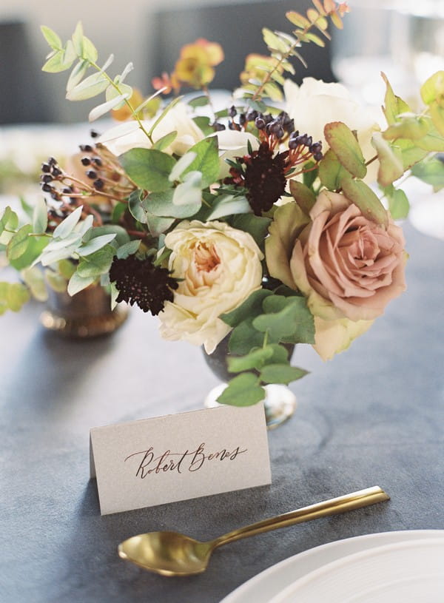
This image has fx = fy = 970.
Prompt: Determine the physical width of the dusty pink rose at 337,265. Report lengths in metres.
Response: About 0.070 metres.

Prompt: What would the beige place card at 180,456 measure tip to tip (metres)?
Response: About 0.099 metres.

